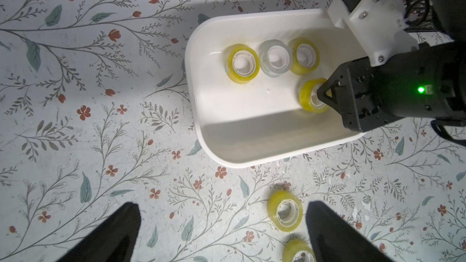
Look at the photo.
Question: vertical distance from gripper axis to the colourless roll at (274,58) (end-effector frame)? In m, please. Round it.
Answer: up by 0.03 m

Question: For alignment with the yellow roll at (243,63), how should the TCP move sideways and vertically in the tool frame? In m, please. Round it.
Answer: right by 0.03 m / up by 0.03 m

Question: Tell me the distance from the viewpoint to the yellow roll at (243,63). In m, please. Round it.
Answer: 0.27 m

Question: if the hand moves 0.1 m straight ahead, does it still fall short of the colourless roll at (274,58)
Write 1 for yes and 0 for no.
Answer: 1

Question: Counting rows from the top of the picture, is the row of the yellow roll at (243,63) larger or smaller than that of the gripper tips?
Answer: smaller

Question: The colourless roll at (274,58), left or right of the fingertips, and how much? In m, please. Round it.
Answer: right by 0.08 m

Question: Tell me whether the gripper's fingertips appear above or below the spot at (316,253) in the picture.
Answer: above

